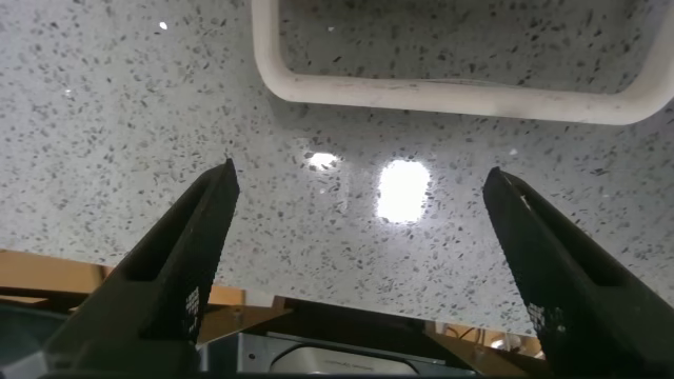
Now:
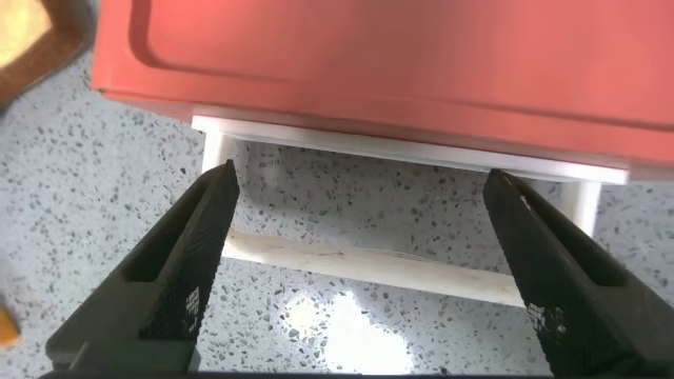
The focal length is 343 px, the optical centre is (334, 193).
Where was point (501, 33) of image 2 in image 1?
out of view
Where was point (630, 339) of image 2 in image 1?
on the gripper
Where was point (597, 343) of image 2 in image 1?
on the gripper
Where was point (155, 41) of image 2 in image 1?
out of view
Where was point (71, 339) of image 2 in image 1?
on the gripper
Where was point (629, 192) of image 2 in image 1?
out of view
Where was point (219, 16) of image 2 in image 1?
out of view
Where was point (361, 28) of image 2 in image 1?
out of view
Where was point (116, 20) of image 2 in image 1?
out of view
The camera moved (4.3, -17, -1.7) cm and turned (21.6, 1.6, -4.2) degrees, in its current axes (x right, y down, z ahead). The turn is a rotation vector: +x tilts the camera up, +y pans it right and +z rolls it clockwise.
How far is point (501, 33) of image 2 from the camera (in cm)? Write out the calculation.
Same point in image 1: out of view, so can't triangulate
Estimated depth ≈ 9.4 cm
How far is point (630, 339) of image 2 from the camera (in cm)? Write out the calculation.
Same point in image 1: it moves with the camera, so can't triangulate
Estimated depth ≈ 6.3 cm
